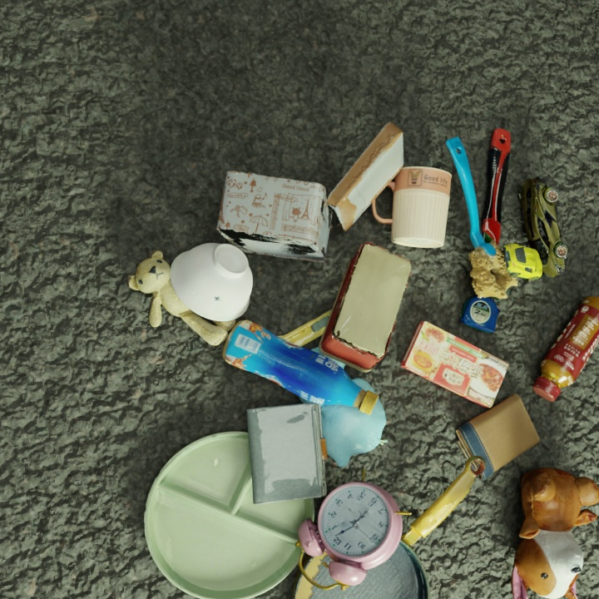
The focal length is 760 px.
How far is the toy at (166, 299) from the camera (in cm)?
103.9
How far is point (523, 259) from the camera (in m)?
1.13
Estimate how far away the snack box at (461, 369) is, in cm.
115.2
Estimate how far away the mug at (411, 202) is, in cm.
112.8
